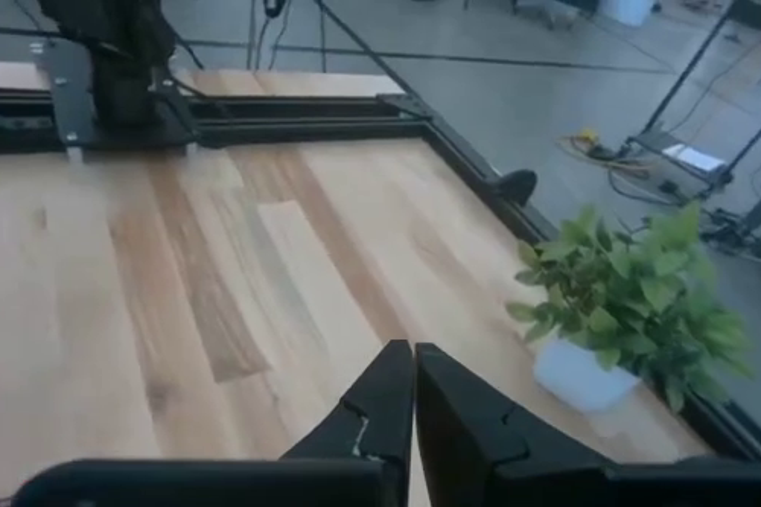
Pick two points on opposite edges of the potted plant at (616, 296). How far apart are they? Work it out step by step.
True size ≈ 12.5 cm
Endpoints: (585, 209), (648, 382)
Apparent size = √((648 − 585)² + (382 − 209)²) = 184 px
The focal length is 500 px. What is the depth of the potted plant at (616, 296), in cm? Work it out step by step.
Distance from the camera = focal length × true size ÷ apparent size = 500 × 12.5 ÷ 184 = 34.0 cm
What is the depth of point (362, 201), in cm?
53.5
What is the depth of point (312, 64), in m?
3.018
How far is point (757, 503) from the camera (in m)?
0.035
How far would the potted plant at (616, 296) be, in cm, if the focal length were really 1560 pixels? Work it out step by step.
Distance from the camera = focal length × true size ÷ apparent size = 1560 × 12.5 ÷ 184 = 106.0 cm
